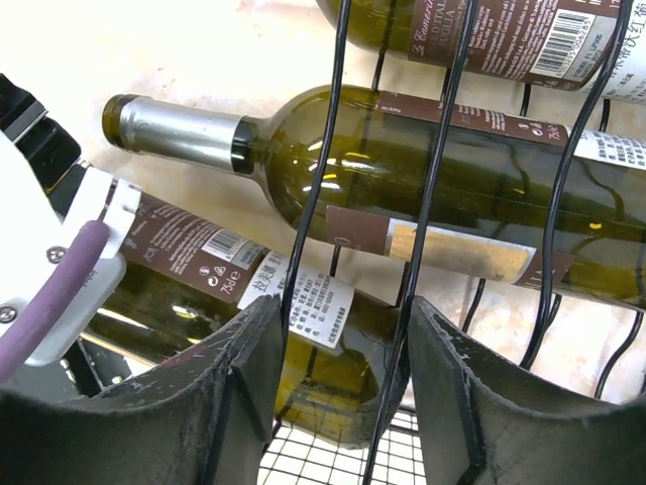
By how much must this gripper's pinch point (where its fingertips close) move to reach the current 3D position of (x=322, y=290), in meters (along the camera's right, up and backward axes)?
(-0.007, 0.001, -0.036)

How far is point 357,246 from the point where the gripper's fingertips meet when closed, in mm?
52

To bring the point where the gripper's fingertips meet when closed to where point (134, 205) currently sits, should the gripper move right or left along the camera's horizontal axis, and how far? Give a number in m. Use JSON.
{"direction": "left", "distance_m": 0.065}

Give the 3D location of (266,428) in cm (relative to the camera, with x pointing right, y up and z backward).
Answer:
(-1.5, -5.0, -11.7)

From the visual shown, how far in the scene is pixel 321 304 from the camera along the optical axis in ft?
0.588

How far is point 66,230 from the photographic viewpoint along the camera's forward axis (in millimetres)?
133

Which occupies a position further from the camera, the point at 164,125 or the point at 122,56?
the point at 122,56

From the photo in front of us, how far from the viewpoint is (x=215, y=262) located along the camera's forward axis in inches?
6.97

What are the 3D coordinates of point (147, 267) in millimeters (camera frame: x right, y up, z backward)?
(-68, -10, -174)

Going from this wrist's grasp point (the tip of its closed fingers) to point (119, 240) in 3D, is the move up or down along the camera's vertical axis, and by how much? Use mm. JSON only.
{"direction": "up", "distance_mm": 22}

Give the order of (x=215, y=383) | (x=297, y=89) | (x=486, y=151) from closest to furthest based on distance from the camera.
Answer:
(x=215, y=383), (x=486, y=151), (x=297, y=89)

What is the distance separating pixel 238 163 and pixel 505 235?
0.410ft

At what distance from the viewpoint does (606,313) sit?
23.7 centimetres

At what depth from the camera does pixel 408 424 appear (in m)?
0.265

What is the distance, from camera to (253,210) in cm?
27.3

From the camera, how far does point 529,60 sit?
0.176 meters

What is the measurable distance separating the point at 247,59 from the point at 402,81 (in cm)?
9.3

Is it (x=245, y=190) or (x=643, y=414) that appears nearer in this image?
(x=643, y=414)

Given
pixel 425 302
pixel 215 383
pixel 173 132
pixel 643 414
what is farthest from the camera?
pixel 173 132

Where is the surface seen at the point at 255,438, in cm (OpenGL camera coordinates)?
(-1.6, -4.6, -10.3)

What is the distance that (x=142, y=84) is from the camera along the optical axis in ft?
0.918

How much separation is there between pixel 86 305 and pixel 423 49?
0.164 meters

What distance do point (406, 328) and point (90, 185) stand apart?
0.110 m

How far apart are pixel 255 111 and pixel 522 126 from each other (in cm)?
15.7

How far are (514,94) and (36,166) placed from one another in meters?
0.230

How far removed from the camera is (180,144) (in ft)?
0.703

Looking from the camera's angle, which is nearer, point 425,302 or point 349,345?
point 425,302
